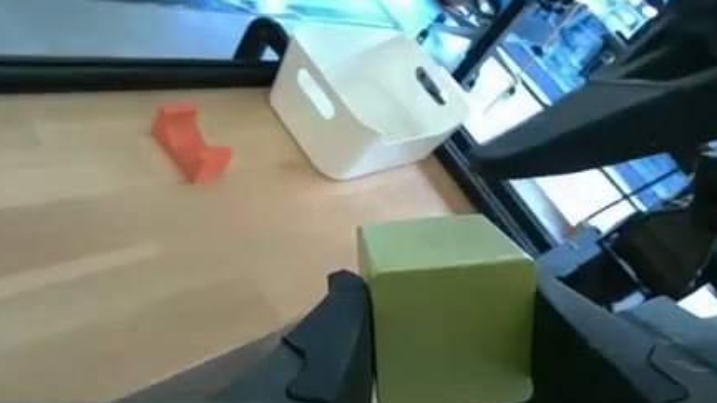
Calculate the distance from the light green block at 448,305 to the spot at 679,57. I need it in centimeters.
9.4
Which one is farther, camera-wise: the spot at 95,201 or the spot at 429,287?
spot at 95,201
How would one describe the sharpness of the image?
Somewhat soft and blurry.
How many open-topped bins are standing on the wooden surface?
There is one open-topped bin on the wooden surface.
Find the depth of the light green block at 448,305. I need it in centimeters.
9.2
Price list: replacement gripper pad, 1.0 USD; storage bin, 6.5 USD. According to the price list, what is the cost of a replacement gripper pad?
The replacement gripper pad costs 1.0 USD.
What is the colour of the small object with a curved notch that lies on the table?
The small notched object is red.
